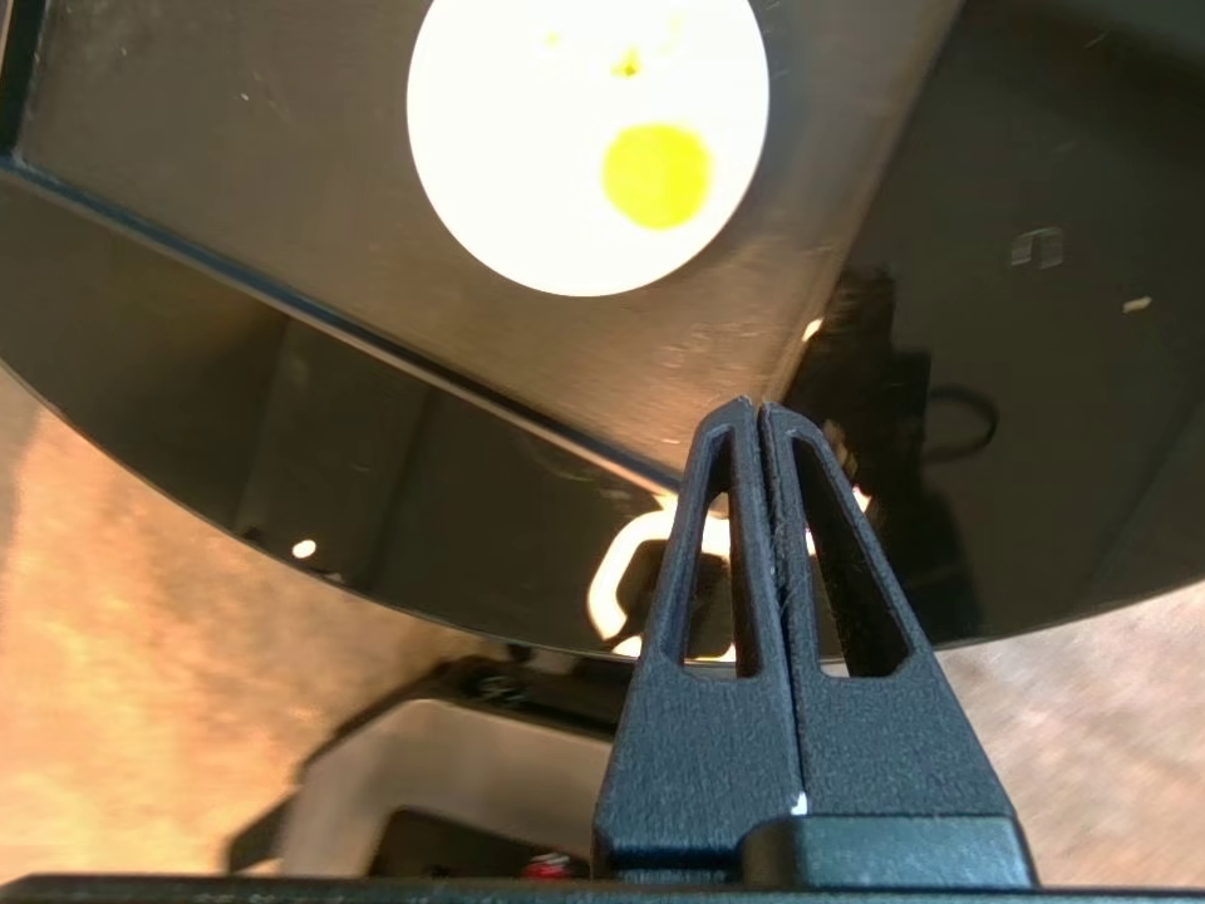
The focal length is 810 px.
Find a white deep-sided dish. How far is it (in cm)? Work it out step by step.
Location: (559, 83)
Endpoints: (412, 148), (761, 148)
Apparent size = 761 − 412 = 349 px
Actual size ≈ 12.2 cm
Depth = focal length × actual size ÷ apparent size = 810 × 12.2 ÷ 349 = 28.3 cm
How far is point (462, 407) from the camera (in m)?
0.331
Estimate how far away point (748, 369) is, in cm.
30.2
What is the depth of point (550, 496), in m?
0.332
